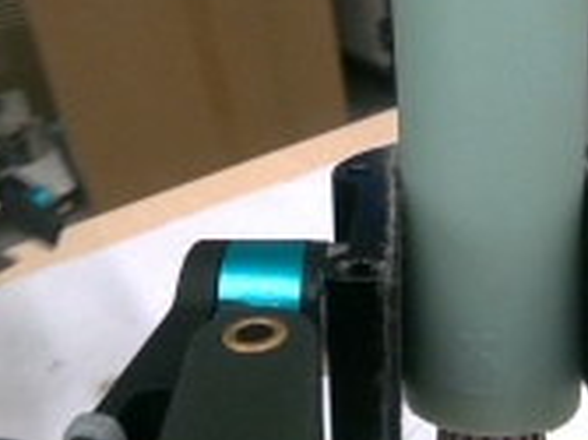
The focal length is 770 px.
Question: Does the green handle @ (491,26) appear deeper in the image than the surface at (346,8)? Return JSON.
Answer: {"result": false}

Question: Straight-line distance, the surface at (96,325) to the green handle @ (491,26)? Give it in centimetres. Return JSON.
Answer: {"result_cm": 50.9}

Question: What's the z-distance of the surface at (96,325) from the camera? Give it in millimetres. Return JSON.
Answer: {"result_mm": 555}

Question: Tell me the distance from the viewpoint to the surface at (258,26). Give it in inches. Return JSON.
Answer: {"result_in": 79.0}

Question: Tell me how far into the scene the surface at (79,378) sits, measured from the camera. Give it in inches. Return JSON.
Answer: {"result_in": 20.1}

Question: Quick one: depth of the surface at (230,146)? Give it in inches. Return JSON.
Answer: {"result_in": 83.0}

